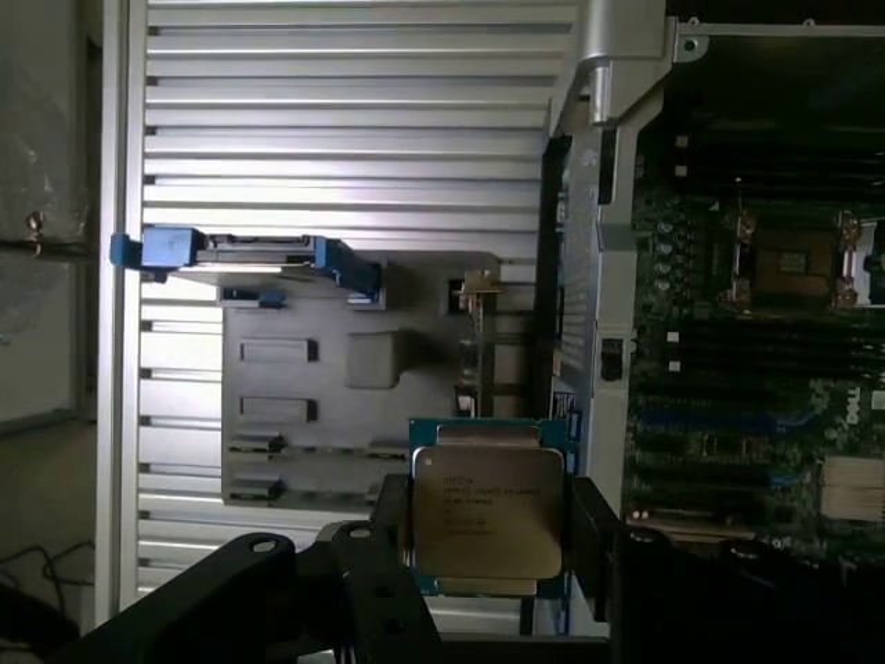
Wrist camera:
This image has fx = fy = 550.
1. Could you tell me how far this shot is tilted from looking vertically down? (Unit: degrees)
5°.
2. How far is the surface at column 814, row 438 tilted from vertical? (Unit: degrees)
89°.
